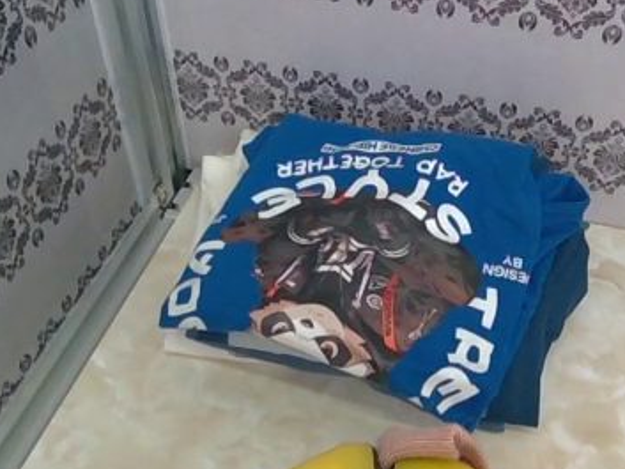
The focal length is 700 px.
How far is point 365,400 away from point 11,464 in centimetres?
22.8

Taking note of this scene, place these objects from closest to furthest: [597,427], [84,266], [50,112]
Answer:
[597,427], [50,112], [84,266]

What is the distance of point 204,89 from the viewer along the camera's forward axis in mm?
613

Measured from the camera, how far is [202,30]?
0.572m

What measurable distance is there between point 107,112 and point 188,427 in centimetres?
27.3

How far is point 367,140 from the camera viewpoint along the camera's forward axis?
1.738 ft

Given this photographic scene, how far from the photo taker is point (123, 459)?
450 millimetres

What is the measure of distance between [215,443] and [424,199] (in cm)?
21.2

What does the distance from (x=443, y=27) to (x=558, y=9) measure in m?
0.083

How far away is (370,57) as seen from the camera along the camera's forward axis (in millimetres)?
544

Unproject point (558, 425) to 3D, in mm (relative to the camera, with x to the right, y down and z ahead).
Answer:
(165, 129, 454)

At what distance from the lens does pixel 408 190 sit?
483 mm

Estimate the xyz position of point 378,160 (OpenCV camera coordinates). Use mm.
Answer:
(49, -55, 511)

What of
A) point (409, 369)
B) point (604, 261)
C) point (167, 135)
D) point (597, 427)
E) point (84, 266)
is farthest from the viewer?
point (167, 135)

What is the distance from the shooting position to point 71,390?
0.487 metres

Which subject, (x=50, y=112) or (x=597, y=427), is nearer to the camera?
(x=597, y=427)

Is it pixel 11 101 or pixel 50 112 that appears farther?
pixel 50 112

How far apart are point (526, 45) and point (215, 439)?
13.82 inches

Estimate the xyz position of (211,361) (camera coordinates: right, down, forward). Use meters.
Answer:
(-0.070, 0.090, 0.499)

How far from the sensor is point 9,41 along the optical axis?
1.509 ft

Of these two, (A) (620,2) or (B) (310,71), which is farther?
(B) (310,71)

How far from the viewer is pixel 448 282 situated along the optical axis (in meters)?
0.450

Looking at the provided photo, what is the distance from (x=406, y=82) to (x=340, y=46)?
0.058 meters
